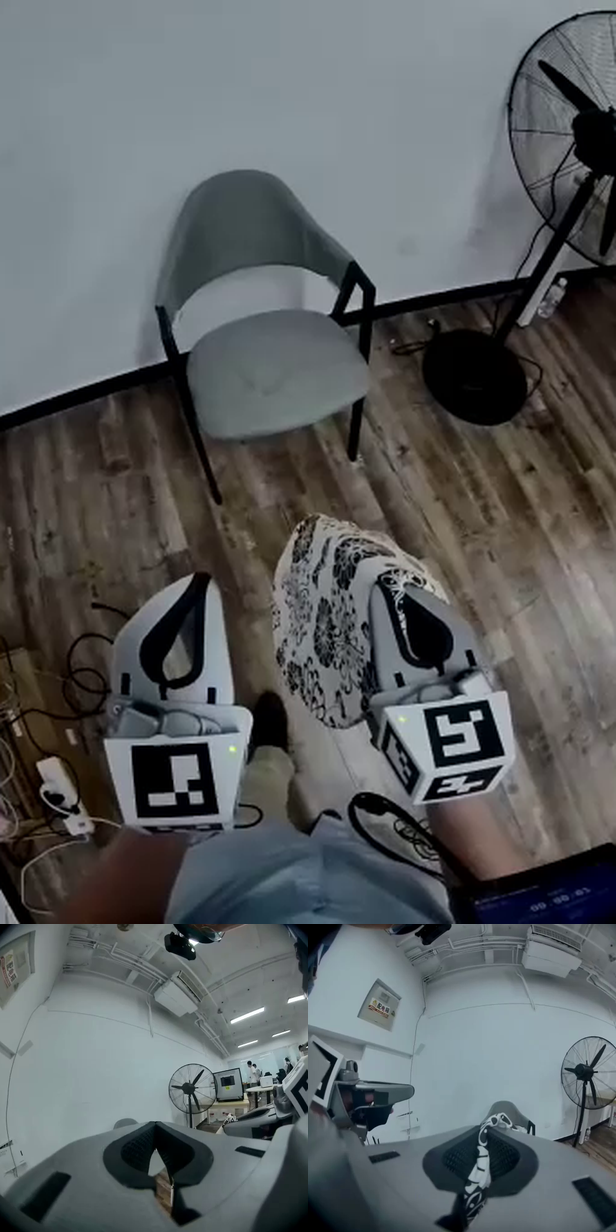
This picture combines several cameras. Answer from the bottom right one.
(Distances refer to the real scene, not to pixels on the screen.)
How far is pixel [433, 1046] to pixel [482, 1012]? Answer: 0.85 m
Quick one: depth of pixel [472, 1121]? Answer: 1.15 m
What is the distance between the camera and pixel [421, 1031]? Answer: 1.37 m
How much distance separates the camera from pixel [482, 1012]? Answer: 1.16 m
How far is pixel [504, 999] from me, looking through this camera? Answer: 1.06 m
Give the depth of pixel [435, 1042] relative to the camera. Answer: 1.36 m
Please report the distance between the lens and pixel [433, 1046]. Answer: 1.36 m
